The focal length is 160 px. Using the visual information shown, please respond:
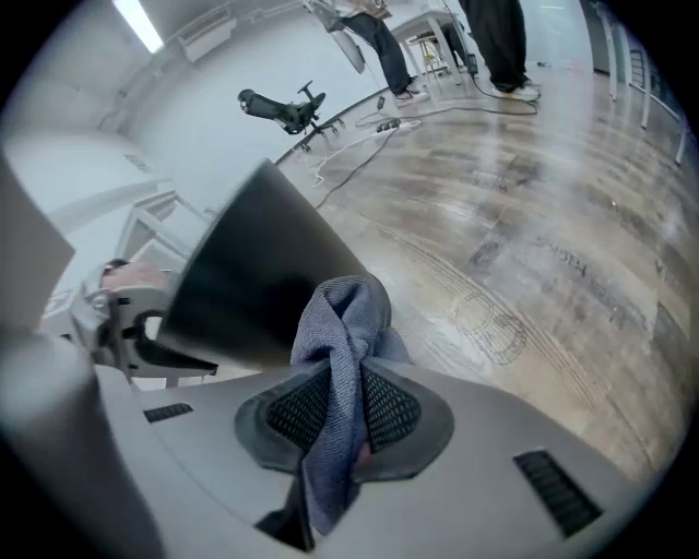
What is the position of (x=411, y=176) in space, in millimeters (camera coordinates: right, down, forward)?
(186, -295, 422)

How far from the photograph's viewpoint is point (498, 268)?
203mm

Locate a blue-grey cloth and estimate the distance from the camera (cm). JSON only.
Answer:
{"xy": [344, 328], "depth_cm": 10.5}

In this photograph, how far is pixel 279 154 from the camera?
263.7 centimetres

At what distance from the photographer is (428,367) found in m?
0.199

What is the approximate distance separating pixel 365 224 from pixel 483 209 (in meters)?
0.271

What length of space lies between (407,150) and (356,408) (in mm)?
740

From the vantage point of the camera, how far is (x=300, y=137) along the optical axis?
2612 mm

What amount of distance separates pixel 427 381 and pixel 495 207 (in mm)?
358

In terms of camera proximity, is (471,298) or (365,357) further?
(471,298)

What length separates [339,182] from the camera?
64.4 centimetres

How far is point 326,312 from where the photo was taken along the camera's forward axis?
10.7cm

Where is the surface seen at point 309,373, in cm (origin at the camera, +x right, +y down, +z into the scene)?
(-2.0, 5.2, 8.0)

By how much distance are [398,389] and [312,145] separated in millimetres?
2443

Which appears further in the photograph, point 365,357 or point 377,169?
point 377,169

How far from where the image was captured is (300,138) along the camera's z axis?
103.49 inches

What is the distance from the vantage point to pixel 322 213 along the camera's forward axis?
22.51 inches

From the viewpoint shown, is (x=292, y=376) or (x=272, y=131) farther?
(x=272, y=131)
